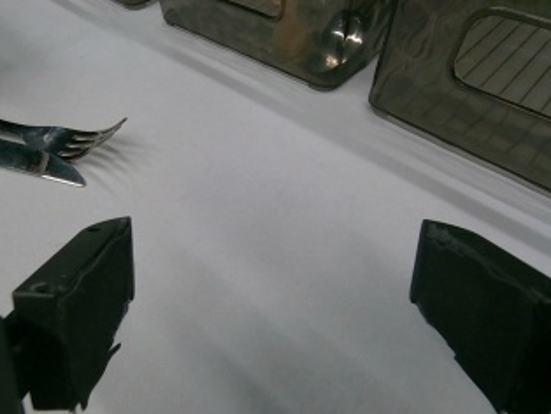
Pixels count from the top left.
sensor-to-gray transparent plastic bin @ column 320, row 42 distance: 196 millimeters.
